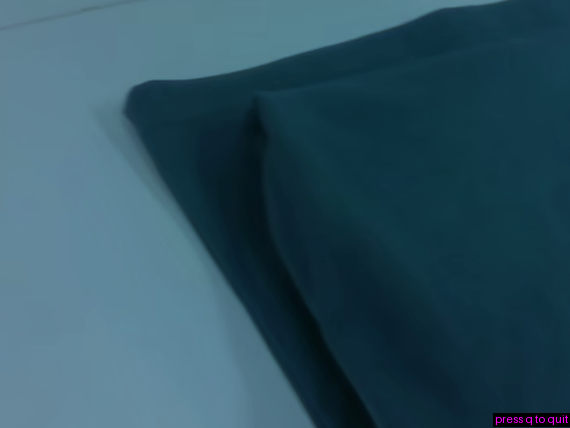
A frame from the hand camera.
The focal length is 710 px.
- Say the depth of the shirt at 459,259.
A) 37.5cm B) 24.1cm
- B
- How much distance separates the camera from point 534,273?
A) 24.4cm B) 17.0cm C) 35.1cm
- A
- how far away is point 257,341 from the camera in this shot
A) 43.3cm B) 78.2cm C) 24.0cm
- C
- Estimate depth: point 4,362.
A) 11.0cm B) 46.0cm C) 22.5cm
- C
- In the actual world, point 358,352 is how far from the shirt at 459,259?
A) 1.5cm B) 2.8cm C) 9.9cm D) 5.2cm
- D
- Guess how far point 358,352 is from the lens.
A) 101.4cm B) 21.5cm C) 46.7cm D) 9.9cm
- B
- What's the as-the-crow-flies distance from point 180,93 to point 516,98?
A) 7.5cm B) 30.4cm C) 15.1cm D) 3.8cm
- C
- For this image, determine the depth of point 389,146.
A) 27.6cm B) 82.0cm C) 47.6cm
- A
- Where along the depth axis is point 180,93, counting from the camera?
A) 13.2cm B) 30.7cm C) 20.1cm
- B
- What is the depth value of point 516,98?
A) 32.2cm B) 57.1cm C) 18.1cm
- A
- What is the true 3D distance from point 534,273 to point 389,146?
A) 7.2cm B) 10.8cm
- A
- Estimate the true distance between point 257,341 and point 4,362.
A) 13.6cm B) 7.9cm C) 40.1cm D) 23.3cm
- B
